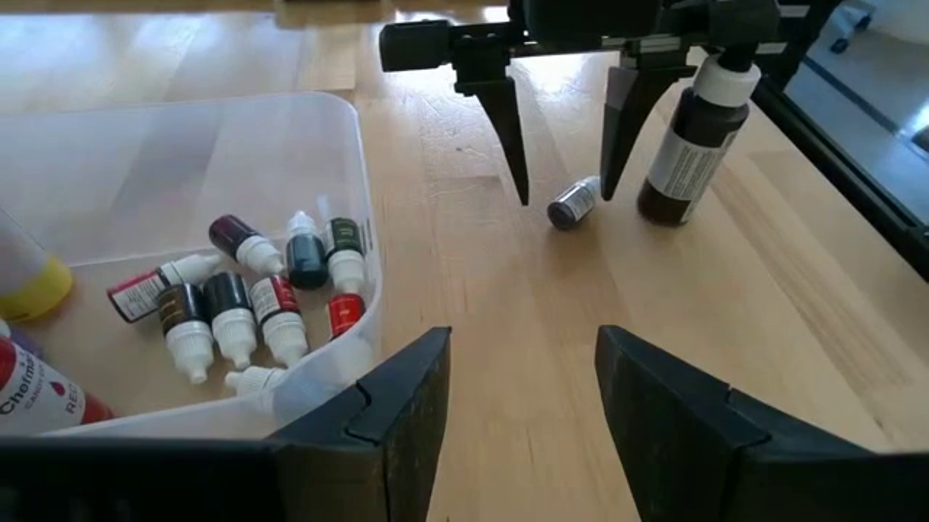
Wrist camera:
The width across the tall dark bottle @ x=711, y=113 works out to 0.03 m.
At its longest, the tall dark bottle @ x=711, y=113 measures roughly 0.10 m.
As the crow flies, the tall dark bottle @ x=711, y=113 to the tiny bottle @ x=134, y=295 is 0.29 m.
